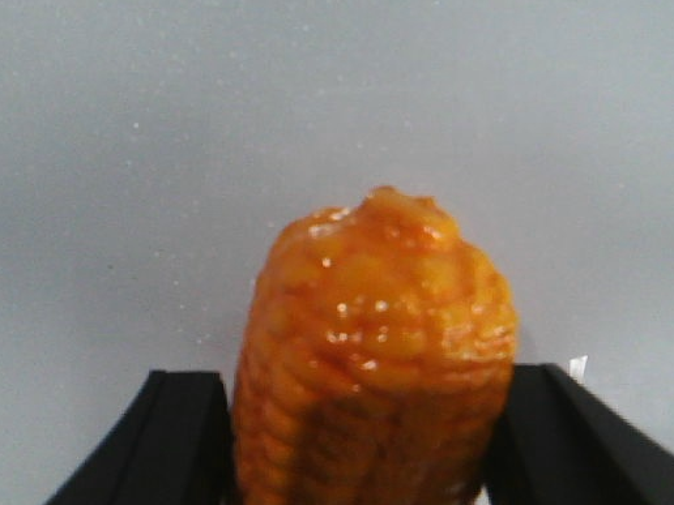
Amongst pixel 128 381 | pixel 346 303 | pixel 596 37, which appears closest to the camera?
pixel 346 303

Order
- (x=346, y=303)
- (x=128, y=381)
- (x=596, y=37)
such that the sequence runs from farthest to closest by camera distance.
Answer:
(x=128, y=381) > (x=596, y=37) > (x=346, y=303)

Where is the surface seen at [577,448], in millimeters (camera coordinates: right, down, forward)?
(34, 27, 91)

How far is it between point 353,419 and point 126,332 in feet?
0.23

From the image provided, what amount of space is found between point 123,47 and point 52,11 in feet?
0.05

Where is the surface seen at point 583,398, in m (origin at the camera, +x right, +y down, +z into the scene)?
(0.037, 0.022, 0.096)

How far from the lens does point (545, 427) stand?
0.10 m

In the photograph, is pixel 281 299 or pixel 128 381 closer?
pixel 281 299

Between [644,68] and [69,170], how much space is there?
0.12m

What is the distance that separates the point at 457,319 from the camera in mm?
91

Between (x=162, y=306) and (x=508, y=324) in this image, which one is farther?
(x=162, y=306)

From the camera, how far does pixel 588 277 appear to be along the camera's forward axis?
0.13 m

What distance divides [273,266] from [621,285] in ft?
0.25

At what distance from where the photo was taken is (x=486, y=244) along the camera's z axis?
0.13 m

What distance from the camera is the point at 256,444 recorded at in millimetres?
97

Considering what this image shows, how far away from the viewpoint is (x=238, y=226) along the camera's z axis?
13.5 centimetres

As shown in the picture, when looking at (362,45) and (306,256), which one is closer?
(306,256)

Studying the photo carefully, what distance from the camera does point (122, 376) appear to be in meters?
0.14

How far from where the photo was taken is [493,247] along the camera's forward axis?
0.13 meters

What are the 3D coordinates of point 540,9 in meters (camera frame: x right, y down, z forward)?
(0.039, -0.046, 0.122)

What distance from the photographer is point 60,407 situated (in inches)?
5.77

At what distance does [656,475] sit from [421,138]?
7.3 centimetres

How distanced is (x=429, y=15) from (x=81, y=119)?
7.3 centimetres
